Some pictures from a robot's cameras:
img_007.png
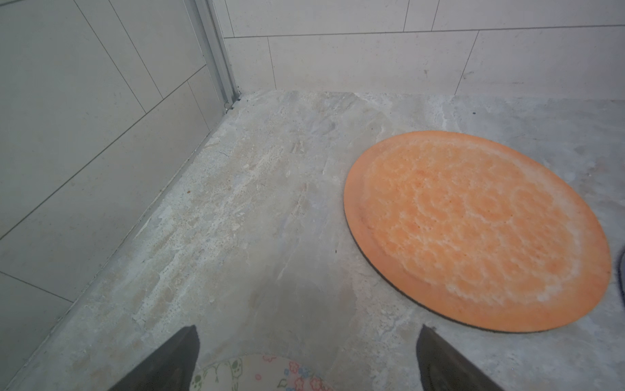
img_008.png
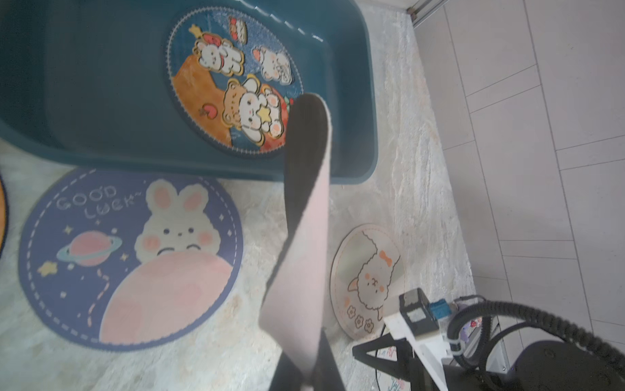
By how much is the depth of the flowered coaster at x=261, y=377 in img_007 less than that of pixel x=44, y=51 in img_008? 48 millimetres
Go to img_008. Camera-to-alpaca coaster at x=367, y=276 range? 370 millimetres
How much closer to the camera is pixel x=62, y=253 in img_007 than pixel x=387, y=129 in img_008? 212 millimetres
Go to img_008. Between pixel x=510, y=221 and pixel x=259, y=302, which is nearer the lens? Pixel x=259, y=302
